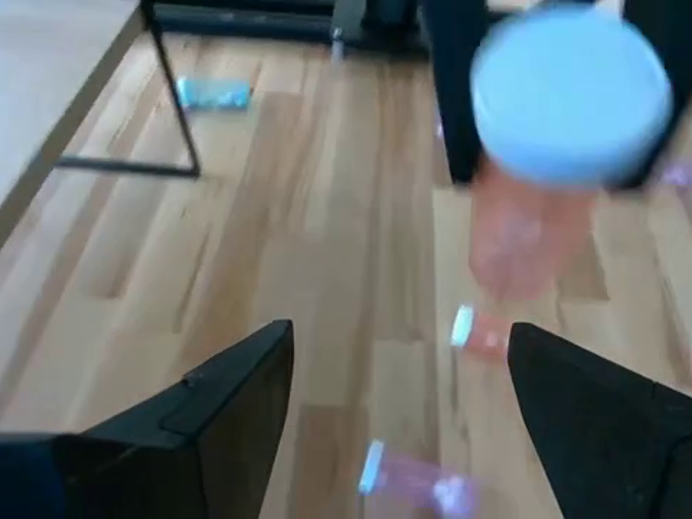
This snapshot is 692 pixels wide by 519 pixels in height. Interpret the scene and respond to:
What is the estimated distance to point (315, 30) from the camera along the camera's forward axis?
0.512m

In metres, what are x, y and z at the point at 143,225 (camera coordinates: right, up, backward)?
(-0.160, 0.027, -0.376)

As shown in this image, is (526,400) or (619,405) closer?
(619,405)

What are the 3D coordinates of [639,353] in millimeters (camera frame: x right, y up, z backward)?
(206, -66, -316)

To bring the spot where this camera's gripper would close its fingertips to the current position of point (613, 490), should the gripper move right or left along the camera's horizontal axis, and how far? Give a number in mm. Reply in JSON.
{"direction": "right", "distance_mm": 25}

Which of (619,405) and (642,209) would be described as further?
(642,209)

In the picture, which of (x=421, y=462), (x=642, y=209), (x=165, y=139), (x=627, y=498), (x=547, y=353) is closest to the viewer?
(x=627, y=498)

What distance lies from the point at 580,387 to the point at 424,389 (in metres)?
0.235

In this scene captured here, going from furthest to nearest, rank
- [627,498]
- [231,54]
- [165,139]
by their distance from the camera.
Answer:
1. [231,54]
2. [165,139]
3. [627,498]

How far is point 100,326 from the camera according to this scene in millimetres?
326

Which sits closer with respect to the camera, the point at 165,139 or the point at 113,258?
the point at 113,258

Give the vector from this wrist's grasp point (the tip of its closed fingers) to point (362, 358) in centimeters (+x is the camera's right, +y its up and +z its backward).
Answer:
(-0.4, -4.7, -20.5)

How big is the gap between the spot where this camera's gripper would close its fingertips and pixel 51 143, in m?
0.200

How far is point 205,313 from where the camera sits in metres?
0.333

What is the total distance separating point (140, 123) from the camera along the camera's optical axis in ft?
1.459

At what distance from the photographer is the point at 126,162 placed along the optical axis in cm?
41.4

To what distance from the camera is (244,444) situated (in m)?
0.074

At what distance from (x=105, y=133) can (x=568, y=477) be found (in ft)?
1.530

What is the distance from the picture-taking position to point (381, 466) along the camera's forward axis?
0.903 feet

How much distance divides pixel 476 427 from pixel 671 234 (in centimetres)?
24.5

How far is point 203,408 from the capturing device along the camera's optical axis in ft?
0.214

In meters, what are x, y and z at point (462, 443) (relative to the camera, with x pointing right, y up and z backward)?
(0.072, -0.113, -0.283)

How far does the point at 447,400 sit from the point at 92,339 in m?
0.240

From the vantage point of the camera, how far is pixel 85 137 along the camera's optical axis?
0.432m

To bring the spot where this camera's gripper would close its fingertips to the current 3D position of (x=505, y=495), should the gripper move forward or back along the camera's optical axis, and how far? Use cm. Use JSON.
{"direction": "forward", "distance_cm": 15.7}

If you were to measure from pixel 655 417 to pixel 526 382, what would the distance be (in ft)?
0.110

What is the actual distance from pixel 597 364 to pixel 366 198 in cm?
32.3
